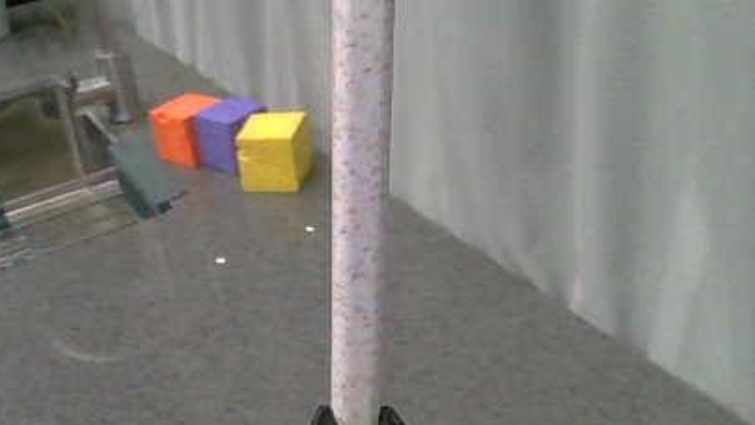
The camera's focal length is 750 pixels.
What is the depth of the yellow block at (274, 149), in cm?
79.7
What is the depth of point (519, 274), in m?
0.589
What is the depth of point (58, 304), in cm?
65.7
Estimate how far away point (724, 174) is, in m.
0.396
